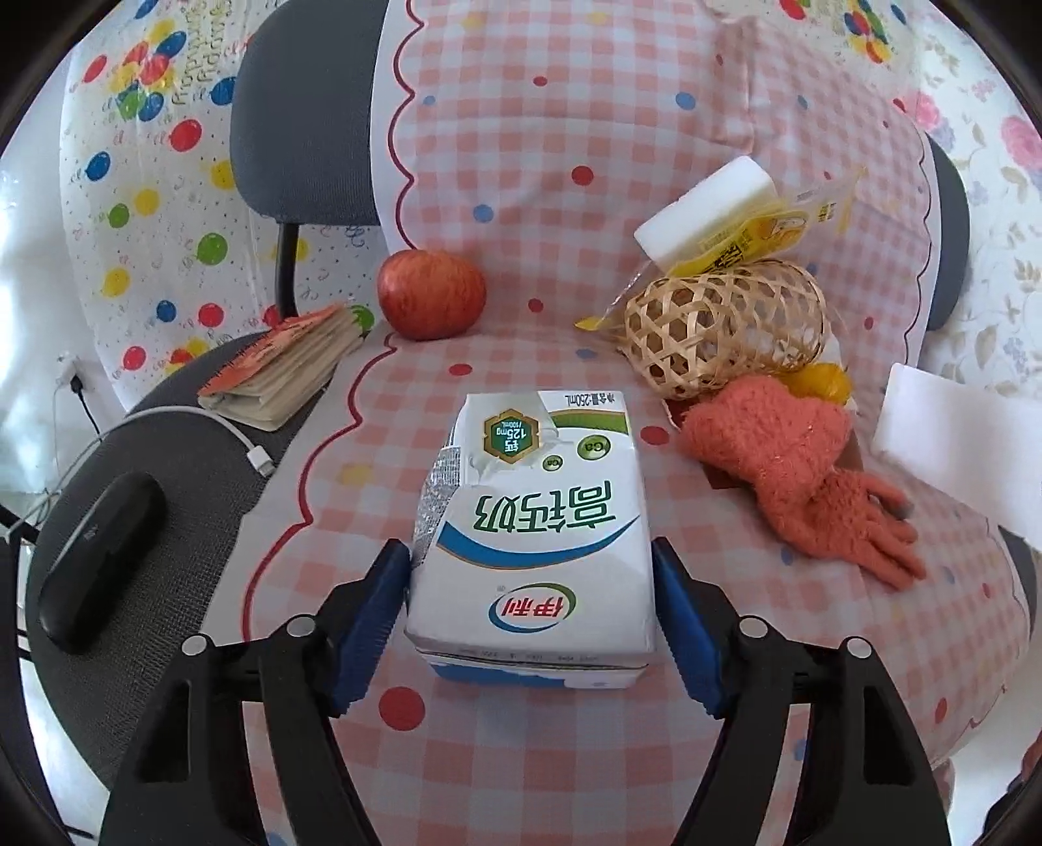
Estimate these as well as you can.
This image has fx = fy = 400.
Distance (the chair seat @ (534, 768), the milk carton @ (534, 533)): 7 centimeters
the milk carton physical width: 6 centimeters
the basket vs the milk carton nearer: the milk carton
